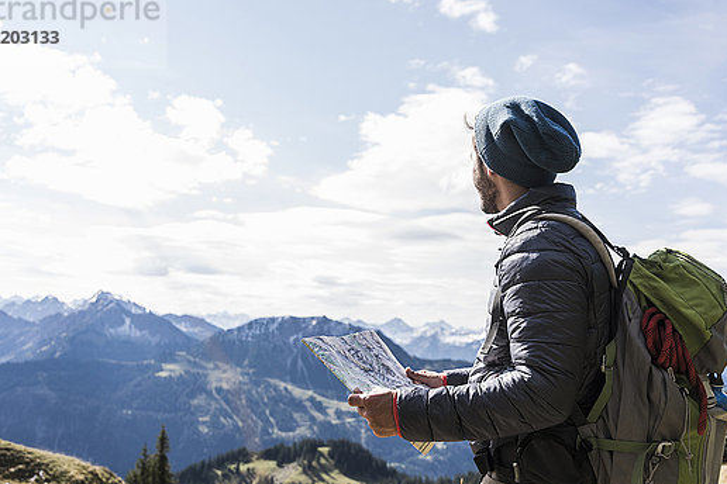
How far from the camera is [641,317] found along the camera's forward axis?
2841 millimetres

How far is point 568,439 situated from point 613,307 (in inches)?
28.2

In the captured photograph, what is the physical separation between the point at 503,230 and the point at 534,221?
41 centimetres

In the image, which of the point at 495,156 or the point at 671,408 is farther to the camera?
the point at 495,156

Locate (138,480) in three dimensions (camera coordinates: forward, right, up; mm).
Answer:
(39849, -15577, -16586)

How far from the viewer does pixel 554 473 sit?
9.28 feet

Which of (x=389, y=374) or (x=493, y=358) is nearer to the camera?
(x=493, y=358)

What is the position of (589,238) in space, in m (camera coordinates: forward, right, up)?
(2.86, 1.15, 0.02)

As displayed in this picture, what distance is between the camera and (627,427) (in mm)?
2760

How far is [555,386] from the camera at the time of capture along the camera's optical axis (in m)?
2.64

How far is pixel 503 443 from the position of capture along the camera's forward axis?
304 cm

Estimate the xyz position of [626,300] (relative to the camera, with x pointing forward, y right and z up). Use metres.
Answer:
(2.85, 1.33, -0.30)

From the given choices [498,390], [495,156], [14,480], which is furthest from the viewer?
[14,480]

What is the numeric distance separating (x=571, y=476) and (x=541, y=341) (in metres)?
0.75

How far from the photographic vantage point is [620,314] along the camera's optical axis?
2.84 m

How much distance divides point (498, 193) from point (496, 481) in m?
1.64

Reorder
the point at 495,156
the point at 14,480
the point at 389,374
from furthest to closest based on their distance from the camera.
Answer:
1. the point at 14,480
2. the point at 389,374
3. the point at 495,156

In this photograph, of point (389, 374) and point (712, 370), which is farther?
point (389, 374)

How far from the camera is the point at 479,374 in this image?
10.2 feet

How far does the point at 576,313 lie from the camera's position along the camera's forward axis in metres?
2.70

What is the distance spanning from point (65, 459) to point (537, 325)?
43361mm

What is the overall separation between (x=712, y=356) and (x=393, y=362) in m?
2.19

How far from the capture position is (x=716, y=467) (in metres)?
3.03
